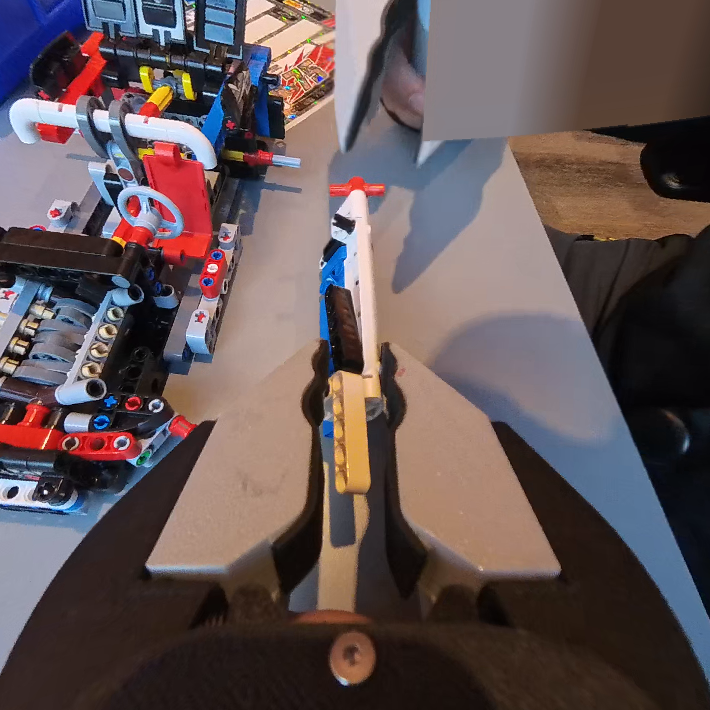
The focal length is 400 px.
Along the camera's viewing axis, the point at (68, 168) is 24 centimeters out.
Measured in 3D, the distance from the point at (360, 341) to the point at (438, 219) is 15 centimeters.
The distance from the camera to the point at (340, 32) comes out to 17 centimeters.
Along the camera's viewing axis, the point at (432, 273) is 23 centimeters out.
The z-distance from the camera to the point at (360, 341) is 14 centimeters.
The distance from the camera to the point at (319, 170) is 26 centimeters.
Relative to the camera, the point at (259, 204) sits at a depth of 24 centimeters.
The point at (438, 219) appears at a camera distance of 25 centimeters.
